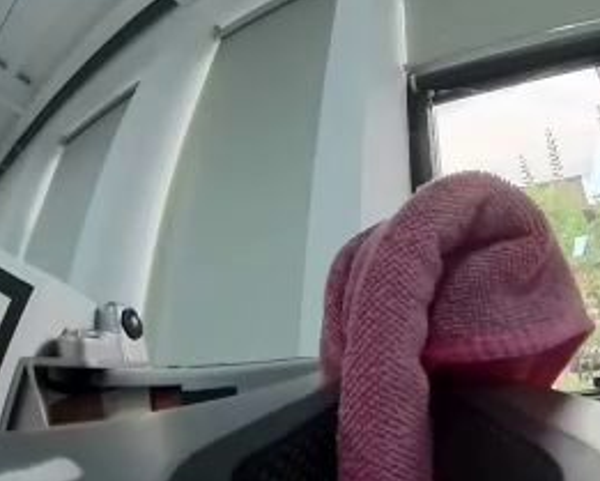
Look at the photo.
1. Which of the surface at x=398, y=268 and the surface at x=166, y=153 is at the front, depth-wise?
The surface at x=398, y=268.
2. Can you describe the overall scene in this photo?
The view is tilted and looks across an indoor room with pale walls, tall window blinds and an uncovered window showing greenery outside. A pinkish-red textured cloth is bunched up in the foreground over a dark surface. On the left, a small silver and white object with a round black part sits on a grey ledge.
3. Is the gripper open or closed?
It can't be told from this photo, because no gripper fingers are clearly visible.
4. the depth at the cloth seen at x=451, y=288?
Roughly 0.077m.
5. quick q: the surface at x=380, y=468 under 0.03m from the cam?
No.
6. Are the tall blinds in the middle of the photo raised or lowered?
They are lowered.
